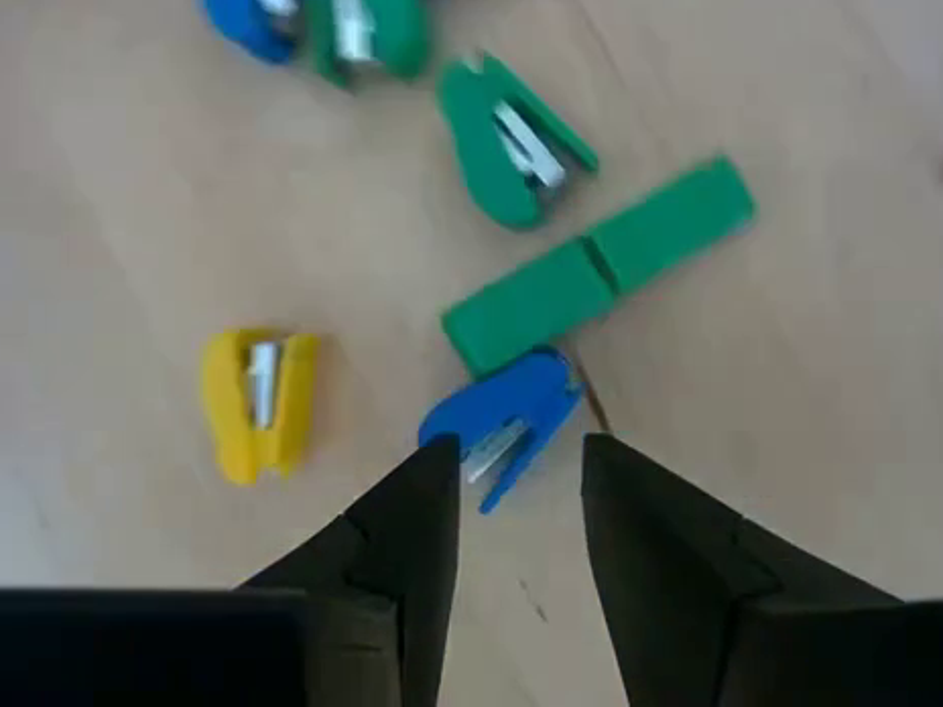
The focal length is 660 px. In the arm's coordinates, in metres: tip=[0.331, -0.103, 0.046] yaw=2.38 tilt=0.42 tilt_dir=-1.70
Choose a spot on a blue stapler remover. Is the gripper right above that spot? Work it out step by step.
Blue stapler remover: at (503, 423)
Where the gripper would land: (552, 427)
Gap right in the picture ≈ -0.011 m
Gap up in the picture ≈ 0.000 m
Picture right, in the arm's axes = (cos(yaw), sin(yaw)) = (cos(2.38), sin(2.38)) = (-0.724, 0.690)
Picture up, in the arm's axes = (-sin(yaw), cos(yaw)) = (-0.690, -0.724)
Move = gap right × picture right + gap up × picture up = -0.011 × (-0.724, 0.690) + 0.000 × (-0.690, -0.724) = (0.008, -0.008) m
New position = tip + move = (0.331, -0.103) + (0.008, -0.008) = (0.339, -0.111) m
Distance to move = √(0.008² + (-0.008)²) = 0.011 m
Lined up (within 0.02 m)? 0.011 < 0.02, so yes
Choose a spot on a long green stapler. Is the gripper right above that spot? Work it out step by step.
Long green stapler: at (596, 267)
Where the gripper would land: (552, 427)
Gap right in the picture ≈ 0.010 m
Gap up in the picture ≈ 0.037 m
Picture right, in the arm's axes = (cos(yaw), sin(yaw)) = (cos(2.38), sin(2.38)) = (-0.724, 0.690)
Picture up, in the arm's axes = (-sin(yaw), cos(yaw)) = (-0.690, -0.724)
Move = gap right × picture right + gap up × picture up = 0.010 × (-0.724, 0.690) + 0.037 × (-0.690, -0.724) = (-0.033, -0.020) m
New position = tip + move = (0.331, -0.103) + (-0.033, -0.020) = (0.298, -0.123) m
Distance to move = √((-0.033)² + (-0.020)²) = 0.039 m
Lined up (within 0.02 m)? 0.039 ≥ 0.02, so no
